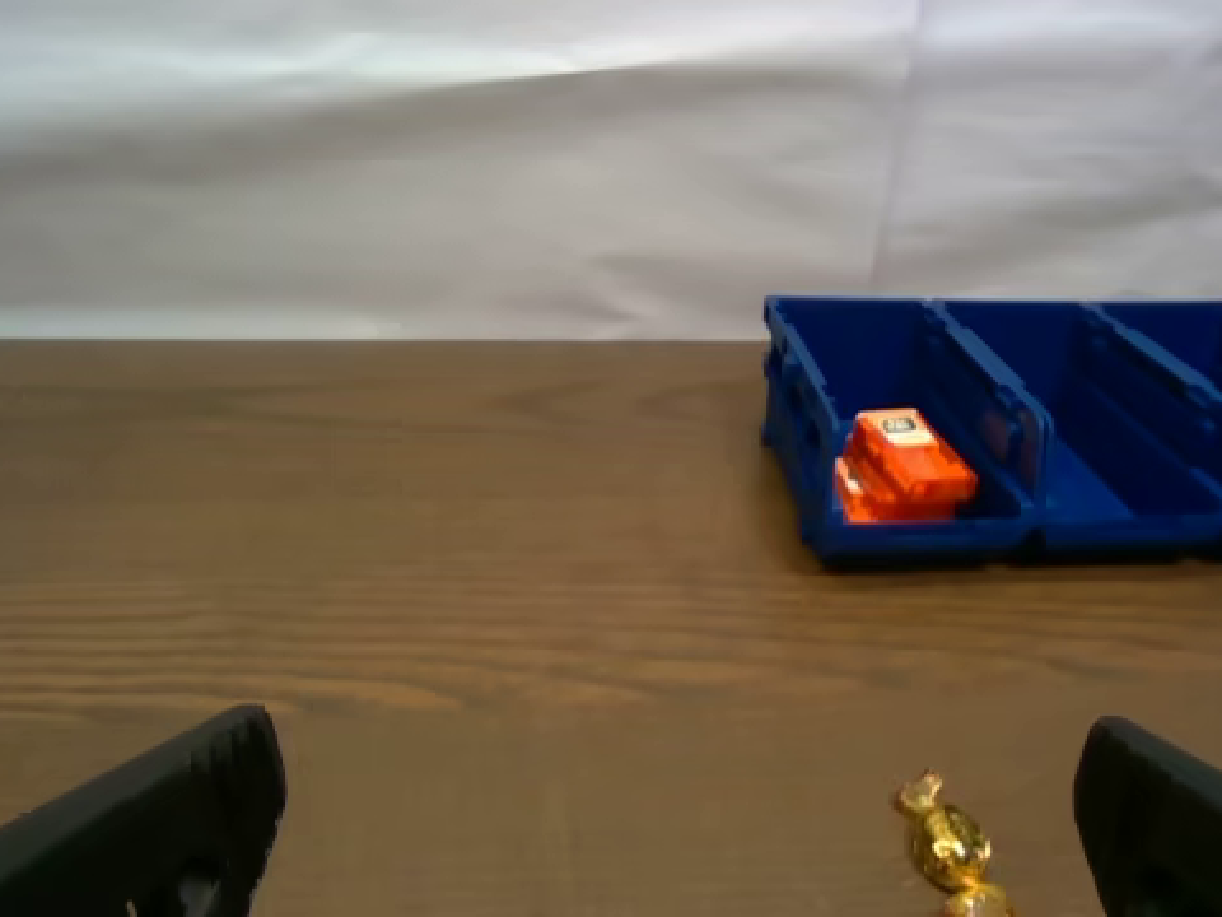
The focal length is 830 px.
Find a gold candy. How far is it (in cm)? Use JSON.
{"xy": [948, 844], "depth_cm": 26.2}
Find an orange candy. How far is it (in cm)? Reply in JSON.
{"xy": [902, 480], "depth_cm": 38.8}
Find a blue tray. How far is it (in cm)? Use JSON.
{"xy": [1157, 424], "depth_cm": 42.3}
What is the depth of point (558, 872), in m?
0.26
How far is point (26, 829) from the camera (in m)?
0.07
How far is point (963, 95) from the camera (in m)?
0.53
